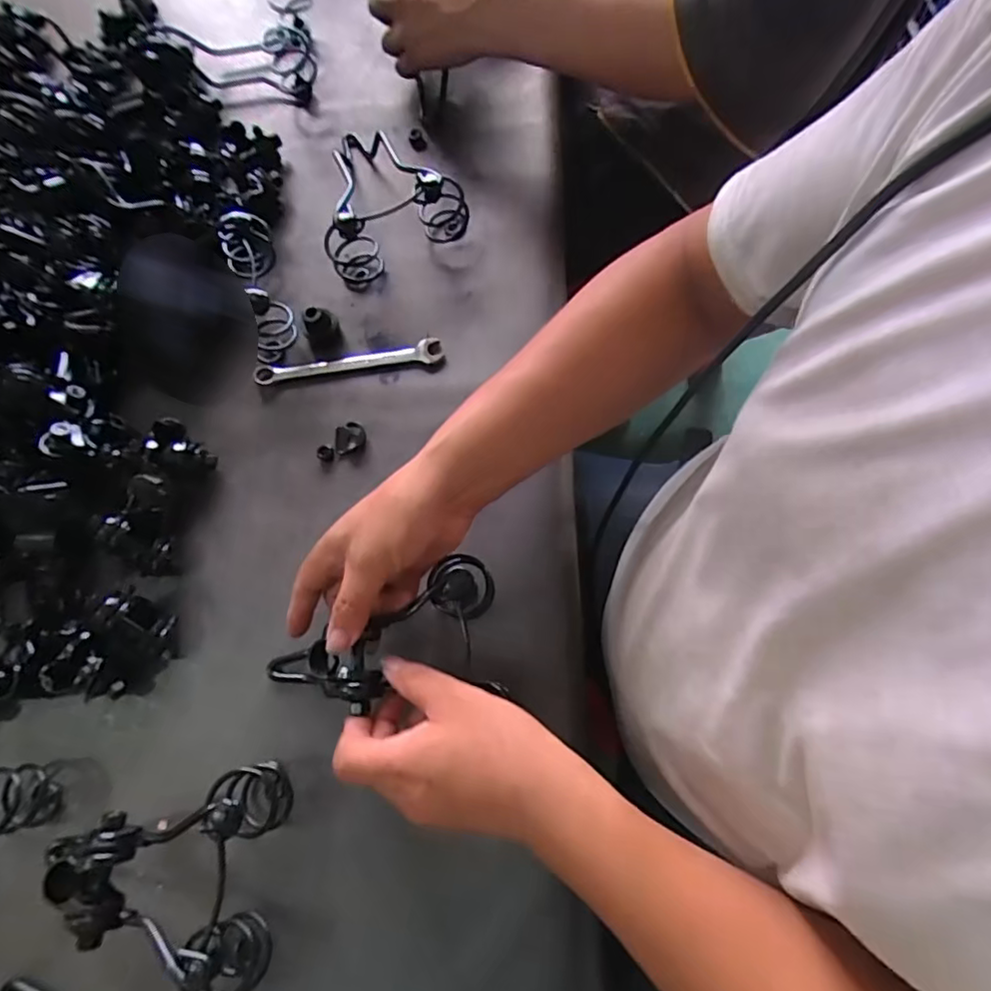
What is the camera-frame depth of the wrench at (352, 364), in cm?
52.9
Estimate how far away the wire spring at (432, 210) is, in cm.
54.8
